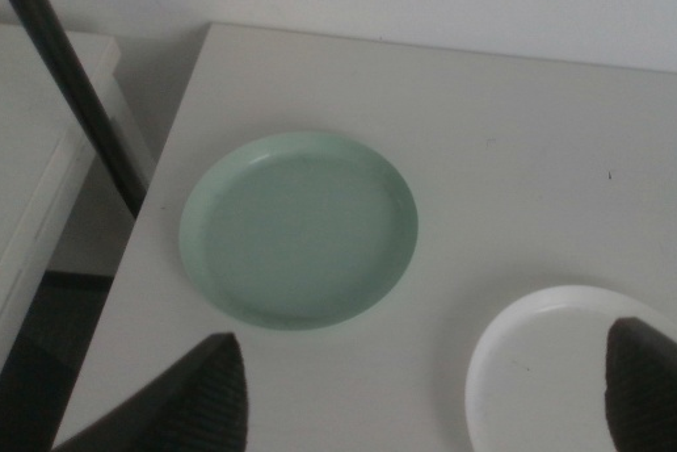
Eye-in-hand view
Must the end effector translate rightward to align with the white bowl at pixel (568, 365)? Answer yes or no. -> Yes.
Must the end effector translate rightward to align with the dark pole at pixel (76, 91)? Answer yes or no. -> No.
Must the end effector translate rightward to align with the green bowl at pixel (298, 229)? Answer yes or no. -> No.
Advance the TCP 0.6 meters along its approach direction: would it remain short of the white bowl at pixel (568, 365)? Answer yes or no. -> No.
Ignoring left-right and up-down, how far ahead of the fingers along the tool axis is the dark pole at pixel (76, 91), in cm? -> 31
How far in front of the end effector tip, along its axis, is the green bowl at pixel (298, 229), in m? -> 0.35
